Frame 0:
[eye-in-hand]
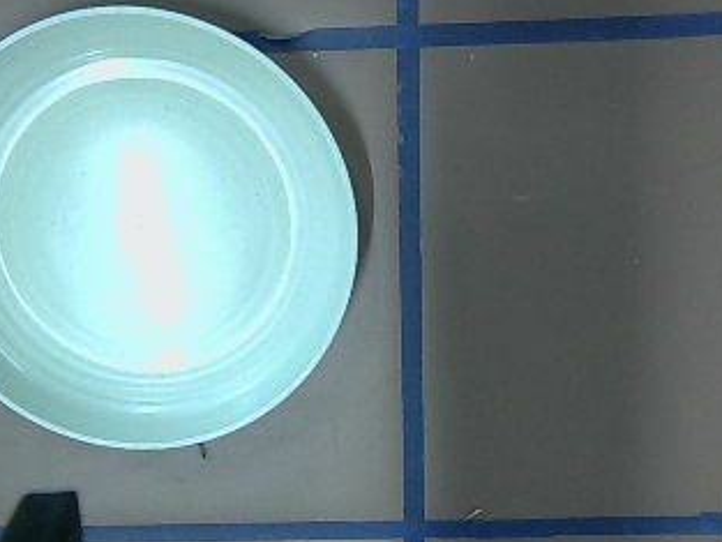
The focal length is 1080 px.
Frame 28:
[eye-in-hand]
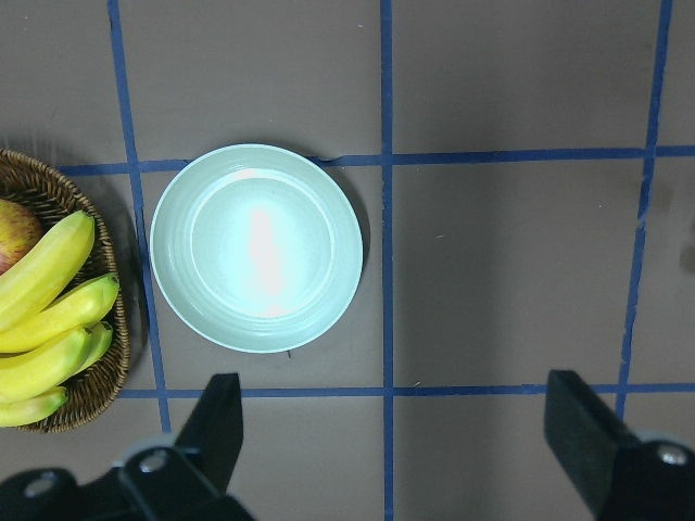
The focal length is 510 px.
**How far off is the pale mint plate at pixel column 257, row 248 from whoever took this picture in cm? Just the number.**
48.4

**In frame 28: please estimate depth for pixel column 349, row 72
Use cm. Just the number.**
44.9

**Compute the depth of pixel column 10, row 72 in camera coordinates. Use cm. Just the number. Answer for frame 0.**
45.2

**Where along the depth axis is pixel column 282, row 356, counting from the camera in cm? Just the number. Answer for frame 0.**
48.7

